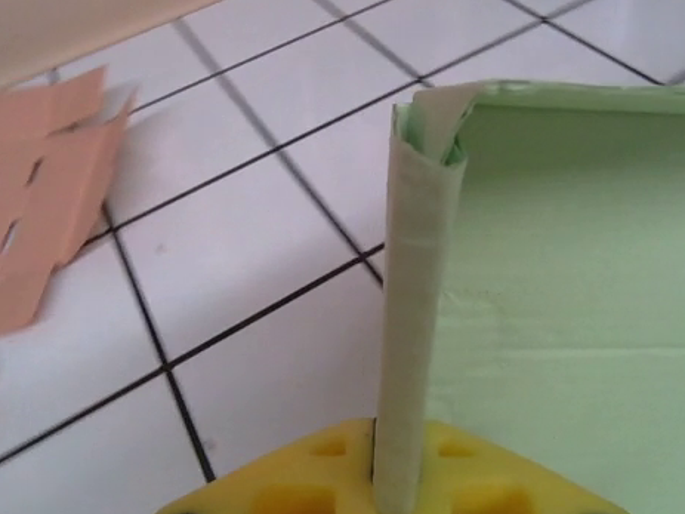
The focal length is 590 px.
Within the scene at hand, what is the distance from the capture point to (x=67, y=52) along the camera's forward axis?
0.473 meters

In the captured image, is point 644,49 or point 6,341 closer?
point 6,341

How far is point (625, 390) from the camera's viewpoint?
0.127 metres

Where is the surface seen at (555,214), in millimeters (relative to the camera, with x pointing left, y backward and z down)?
(-41, -111, -8)

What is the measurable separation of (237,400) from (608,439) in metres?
0.155

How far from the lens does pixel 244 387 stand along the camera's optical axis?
9.76 inches

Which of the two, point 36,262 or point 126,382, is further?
point 36,262

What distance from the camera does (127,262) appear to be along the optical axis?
0.306 m

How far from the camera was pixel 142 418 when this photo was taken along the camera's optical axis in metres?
0.248

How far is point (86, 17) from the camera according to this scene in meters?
0.468

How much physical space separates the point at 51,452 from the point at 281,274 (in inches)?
4.68

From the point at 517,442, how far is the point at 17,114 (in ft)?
1.220

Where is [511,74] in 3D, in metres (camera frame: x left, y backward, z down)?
(-0.103, -0.345, -0.111)

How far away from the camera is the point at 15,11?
444 mm

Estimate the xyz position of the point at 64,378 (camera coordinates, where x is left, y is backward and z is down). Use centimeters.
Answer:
(12.2, -26.9, 5.3)

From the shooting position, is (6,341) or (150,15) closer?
(6,341)

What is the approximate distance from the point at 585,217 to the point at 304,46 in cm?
33.4

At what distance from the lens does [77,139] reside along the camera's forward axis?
0.358 meters

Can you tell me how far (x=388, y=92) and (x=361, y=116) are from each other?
1.03 inches

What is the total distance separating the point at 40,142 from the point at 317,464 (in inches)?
13.91

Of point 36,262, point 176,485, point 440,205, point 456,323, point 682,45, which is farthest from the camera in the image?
point 682,45

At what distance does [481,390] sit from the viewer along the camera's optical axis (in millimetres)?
124

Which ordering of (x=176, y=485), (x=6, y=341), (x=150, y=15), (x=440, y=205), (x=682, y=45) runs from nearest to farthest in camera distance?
(x=440, y=205) → (x=176, y=485) → (x=6, y=341) → (x=682, y=45) → (x=150, y=15)
